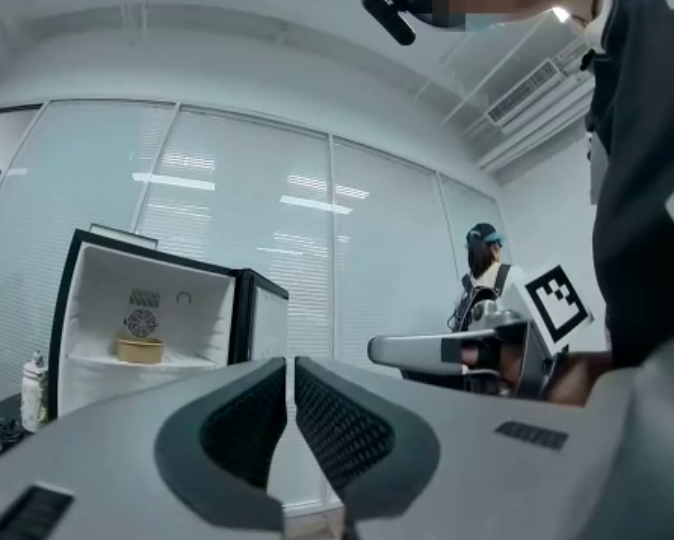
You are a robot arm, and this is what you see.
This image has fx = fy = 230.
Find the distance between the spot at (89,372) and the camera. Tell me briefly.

0.36 m from the camera.

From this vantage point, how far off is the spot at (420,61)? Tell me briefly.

I'd say 1.78 m.

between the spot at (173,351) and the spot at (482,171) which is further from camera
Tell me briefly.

The more distant is the spot at (482,171).

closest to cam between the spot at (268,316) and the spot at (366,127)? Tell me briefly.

The spot at (268,316) is the nearer one.

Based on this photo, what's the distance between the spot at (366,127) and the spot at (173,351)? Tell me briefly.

I get 2.00 m.

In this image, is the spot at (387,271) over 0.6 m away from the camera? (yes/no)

yes

